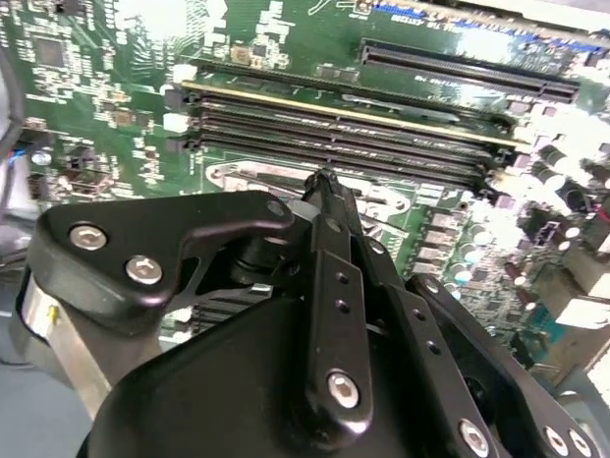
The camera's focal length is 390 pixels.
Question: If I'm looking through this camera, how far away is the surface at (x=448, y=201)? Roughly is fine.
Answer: 20cm, roughly.

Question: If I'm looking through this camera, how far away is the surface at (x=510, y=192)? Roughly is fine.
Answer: 18cm, roughly.

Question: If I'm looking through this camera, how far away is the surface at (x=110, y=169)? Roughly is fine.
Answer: 20cm, roughly.

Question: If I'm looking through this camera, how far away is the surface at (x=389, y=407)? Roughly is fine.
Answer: 7cm, roughly.

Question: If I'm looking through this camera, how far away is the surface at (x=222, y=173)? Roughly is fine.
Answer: 19cm, roughly.

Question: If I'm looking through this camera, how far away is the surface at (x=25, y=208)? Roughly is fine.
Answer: 23cm, roughly.

